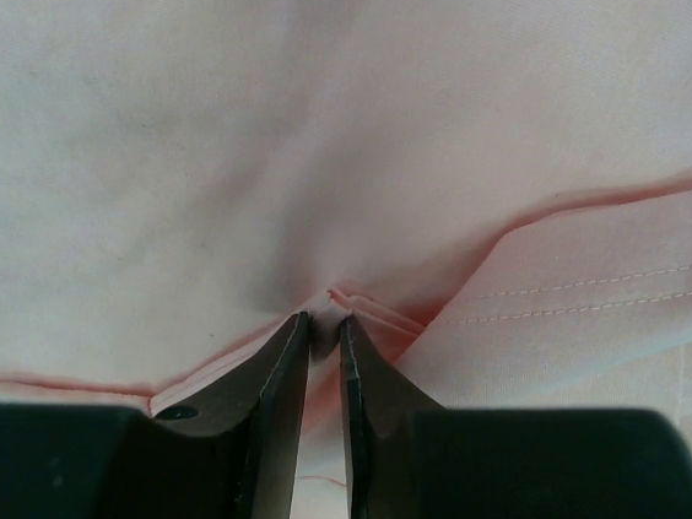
### how far the surface at x=687, y=301 from the surface at x=290, y=215
Reply in plain English.
It comes to 12.1 centimetres.

### How much distance separates the camera from the surface at x=81, y=64? Reply in plain English.
Close to 12.5 centimetres.

### Find out if the surface at x=290, y=215 is farther than 27 centimetres from the camera
no

